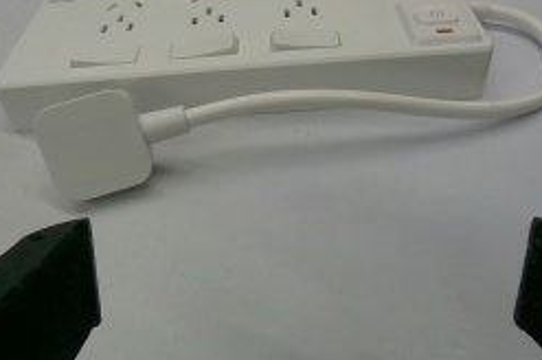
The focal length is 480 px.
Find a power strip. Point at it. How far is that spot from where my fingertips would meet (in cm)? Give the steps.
Where the fingertips would meet: pixel (300, 233), depth ~ 11.2 cm
Power strip: pixel (139, 64), depth ~ 20.3 cm
Forward = object depth - fingertip depth = 20.3 - 11.2 = 9.1 cm
Right of the fingertips ~ -6.1 cm
Down from the fingertips ~ -6.7 cm
Straight-line distance = sqrt(forward**2 + right**2 + down**2) = sqrt(9.1**2 + (-6.1)**2 + (-6.7)**2) = 12.8 cm
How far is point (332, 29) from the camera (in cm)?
20.9
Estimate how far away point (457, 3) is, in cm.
21.8
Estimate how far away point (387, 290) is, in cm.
14.7
